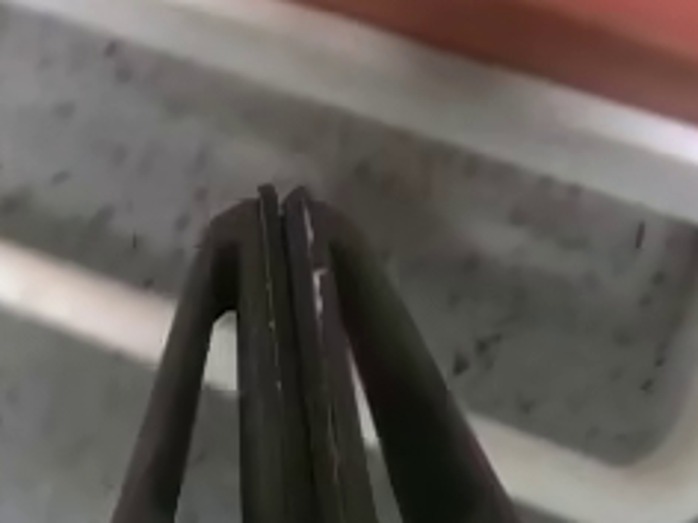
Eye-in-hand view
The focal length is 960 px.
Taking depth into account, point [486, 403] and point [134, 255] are 6.8 cm apart.
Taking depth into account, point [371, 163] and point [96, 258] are 5.3 cm apart.
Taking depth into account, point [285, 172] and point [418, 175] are 2.4 cm apart.
